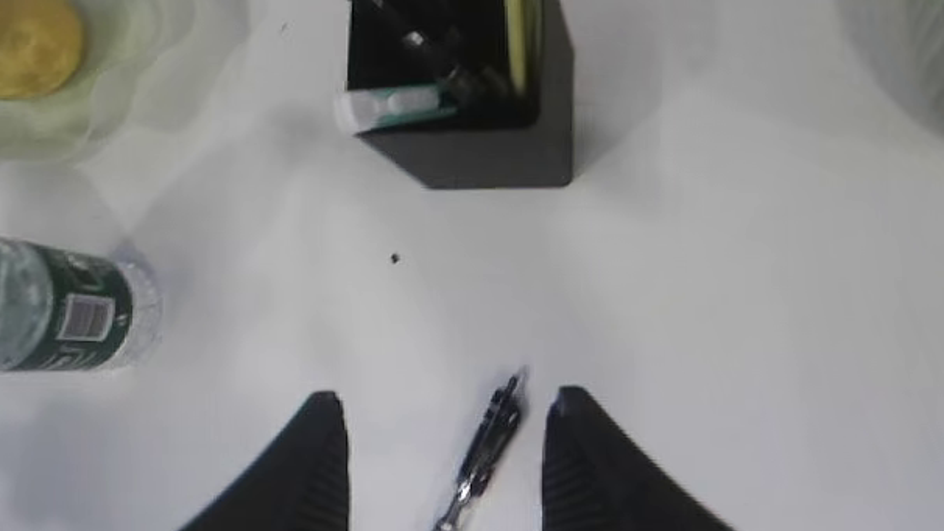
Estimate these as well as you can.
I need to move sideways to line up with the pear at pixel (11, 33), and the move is 215 mm left.
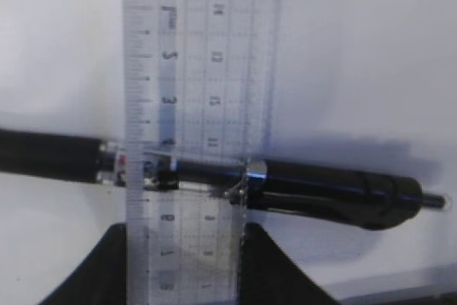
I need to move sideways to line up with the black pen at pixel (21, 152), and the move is 39 mm left.
